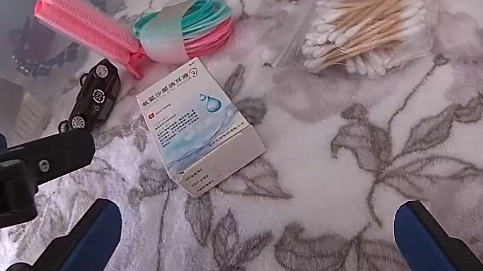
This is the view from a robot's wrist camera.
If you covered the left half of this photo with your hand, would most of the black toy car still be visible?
No

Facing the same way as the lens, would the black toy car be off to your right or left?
Left

